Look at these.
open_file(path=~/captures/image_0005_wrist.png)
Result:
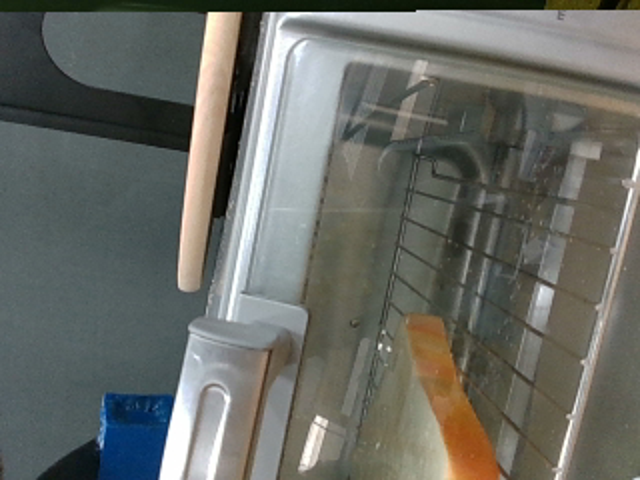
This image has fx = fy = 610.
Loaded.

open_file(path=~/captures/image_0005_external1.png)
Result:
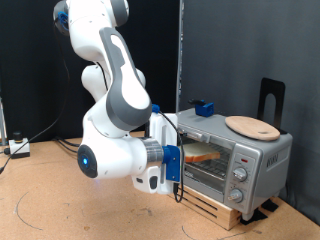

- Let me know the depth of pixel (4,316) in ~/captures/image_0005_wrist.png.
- approx. 0.540 m
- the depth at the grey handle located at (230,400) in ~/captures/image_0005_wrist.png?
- approx. 0.146 m
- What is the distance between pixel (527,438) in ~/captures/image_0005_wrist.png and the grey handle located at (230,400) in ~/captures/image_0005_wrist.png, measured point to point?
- approx. 0.113 m
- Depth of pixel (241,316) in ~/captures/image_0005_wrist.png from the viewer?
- approx. 0.188 m
